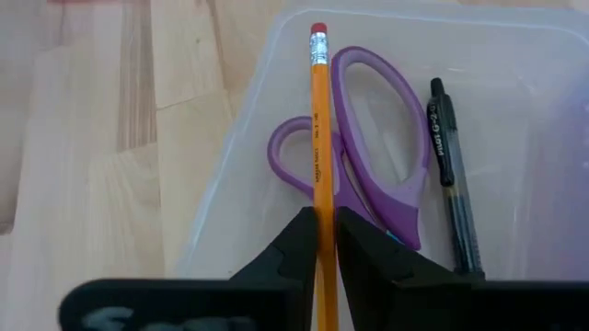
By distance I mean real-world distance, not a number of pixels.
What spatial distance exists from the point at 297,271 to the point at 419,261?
0.088 feet

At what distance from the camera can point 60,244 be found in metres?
0.167

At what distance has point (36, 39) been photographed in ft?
0.739

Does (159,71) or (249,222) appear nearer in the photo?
(249,222)

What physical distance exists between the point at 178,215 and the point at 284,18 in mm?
135

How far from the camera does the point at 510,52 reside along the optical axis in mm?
152

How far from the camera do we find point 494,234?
4.87 inches

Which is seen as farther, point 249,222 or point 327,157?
point 249,222

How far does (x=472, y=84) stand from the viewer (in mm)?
150

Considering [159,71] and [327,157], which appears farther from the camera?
[159,71]

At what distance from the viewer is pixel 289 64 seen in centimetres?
17.5

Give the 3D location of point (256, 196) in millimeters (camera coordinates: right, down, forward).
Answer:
(-21, 15, 154)

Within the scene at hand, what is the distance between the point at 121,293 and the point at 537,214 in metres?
0.150

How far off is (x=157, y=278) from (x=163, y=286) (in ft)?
0.442

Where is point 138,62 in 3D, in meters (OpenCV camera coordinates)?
(-0.106, -0.070, 0.198)

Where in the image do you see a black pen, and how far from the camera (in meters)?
(452, 179), 0.128 meters

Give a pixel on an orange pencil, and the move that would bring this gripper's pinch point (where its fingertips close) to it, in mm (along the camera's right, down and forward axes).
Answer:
[319, 138], offset (-2, -29, 3)

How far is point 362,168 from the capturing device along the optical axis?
0.443ft

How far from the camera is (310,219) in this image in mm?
92
